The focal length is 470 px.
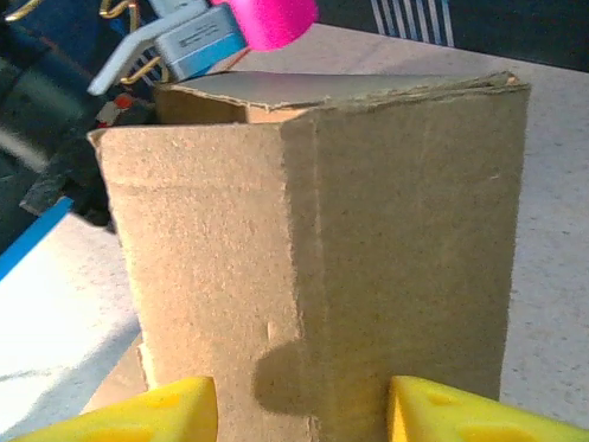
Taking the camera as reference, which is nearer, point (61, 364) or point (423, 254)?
point (423, 254)

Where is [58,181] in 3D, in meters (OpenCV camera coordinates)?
(-0.106, -0.018, 0.208)

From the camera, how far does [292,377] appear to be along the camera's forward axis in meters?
0.09

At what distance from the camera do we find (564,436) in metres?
0.07

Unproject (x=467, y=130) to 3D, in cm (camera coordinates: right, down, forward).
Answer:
(3.1, -1.6, 8.2)

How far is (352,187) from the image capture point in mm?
76

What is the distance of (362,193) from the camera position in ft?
0.25

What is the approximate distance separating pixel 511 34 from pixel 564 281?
288mm

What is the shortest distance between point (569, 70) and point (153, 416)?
556 mm

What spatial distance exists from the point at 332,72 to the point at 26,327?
540 mm

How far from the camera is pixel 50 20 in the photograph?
2.201ft

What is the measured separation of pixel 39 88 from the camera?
21.3cm

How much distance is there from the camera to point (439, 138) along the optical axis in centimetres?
8.0

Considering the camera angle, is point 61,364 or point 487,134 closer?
point 487,134

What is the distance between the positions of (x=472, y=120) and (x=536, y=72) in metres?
0.51

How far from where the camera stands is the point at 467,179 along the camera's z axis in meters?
0.09

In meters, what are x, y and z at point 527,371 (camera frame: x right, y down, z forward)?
(0.178, 0.115, 0.349)

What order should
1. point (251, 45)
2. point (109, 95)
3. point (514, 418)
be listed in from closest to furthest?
point (514, 418) < point (109, 95) < point (251, 45)

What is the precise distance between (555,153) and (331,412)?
44.2 centimetres

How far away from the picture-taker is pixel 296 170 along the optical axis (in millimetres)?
72

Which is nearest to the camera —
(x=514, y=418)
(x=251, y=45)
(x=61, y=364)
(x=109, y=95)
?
(x=514, y=418)

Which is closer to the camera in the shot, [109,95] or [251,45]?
[109,95]

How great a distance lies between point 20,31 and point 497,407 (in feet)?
0.82
